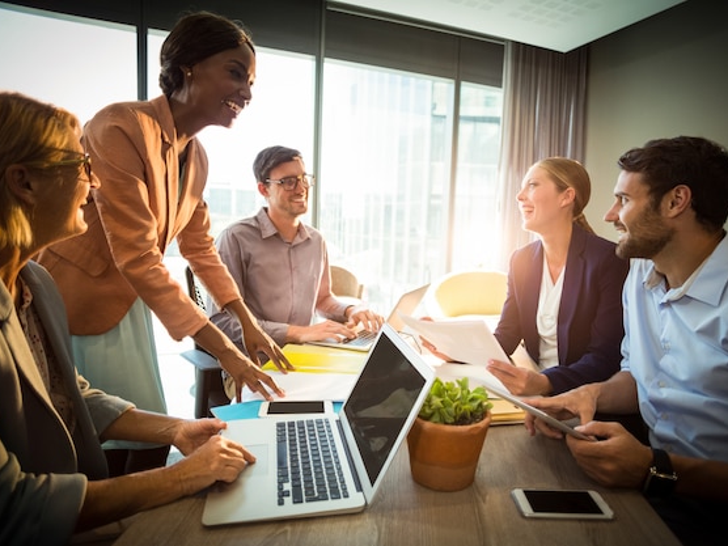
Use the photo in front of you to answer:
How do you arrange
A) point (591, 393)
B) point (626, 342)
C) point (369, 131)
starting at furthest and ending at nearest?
1. point (369, 131)
2. point (626, 342)
3. point (591, 393)

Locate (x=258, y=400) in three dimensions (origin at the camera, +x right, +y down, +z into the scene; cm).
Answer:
(-29, 35, 131)

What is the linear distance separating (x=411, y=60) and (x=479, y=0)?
3.72 ft

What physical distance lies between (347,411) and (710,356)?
3.01ft

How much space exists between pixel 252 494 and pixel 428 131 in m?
4.51

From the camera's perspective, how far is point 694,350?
1200mm

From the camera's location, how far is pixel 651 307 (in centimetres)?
140

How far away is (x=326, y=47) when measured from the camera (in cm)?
424

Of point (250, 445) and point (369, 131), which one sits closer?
point (250, 445)

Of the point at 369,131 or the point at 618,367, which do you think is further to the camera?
the point at 369,131

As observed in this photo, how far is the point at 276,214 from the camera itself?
7.72 ft

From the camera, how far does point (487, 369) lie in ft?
4.60

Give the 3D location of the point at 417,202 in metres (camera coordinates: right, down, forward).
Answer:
(0.56, -0.74, 4.89)

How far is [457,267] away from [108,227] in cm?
414

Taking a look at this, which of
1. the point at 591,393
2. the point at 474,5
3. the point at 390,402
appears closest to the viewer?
the point at 390,402

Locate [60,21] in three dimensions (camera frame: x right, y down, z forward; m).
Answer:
(-2.18, -1.81, 3.47)

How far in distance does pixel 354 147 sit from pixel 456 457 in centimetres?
399

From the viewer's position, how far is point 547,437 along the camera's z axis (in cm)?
110

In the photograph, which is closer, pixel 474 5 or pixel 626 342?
pixel 626 342

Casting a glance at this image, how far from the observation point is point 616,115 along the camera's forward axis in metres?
4.74

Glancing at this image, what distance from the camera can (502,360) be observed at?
4.56 ft

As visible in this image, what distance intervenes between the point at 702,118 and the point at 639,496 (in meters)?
4.17

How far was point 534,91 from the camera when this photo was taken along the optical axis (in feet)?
16.3
